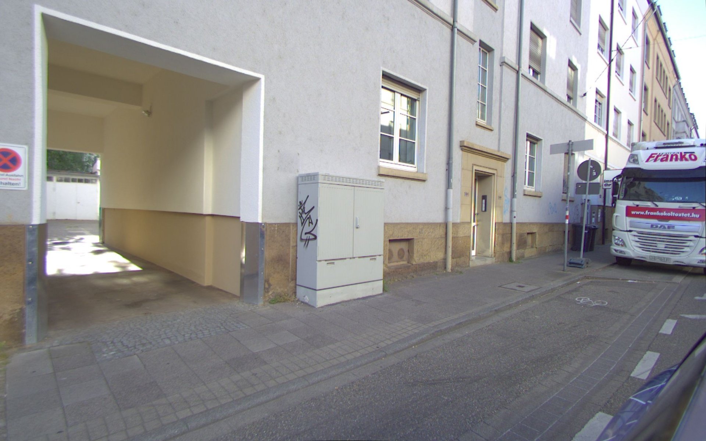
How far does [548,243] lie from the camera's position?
42.0ft

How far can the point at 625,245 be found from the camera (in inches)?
422

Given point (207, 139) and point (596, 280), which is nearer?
point (207, 139)

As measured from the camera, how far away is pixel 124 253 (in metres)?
9.90

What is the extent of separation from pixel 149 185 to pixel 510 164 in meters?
9.64

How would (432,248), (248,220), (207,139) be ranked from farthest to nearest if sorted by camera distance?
(432,248), (207,139), (248,220)

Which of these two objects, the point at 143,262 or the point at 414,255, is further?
the point at 143,262

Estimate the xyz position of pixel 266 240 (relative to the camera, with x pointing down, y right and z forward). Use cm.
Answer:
(32, -113, 506)

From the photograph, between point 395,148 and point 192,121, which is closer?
point 192,121

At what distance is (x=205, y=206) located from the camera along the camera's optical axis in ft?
20.4

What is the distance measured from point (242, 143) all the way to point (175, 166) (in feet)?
8.86

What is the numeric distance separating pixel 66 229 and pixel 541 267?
19.2 metres

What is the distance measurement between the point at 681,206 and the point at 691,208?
0.71 ft

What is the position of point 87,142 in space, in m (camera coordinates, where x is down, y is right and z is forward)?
(-2.36, -8.68, 12.14)

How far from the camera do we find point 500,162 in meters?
10.1

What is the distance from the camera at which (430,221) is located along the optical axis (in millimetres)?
7914

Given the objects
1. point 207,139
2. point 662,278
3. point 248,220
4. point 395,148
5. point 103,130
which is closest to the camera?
point 248,220

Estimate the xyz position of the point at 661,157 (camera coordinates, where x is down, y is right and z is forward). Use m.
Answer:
(-1.60, 8.82, 10.29)

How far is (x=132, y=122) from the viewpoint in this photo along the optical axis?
9574mm

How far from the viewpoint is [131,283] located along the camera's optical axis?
6148mm

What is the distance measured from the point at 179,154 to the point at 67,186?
22666 mm

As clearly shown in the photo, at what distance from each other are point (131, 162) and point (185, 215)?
3944 mm

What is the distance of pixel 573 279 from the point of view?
808 centimetres
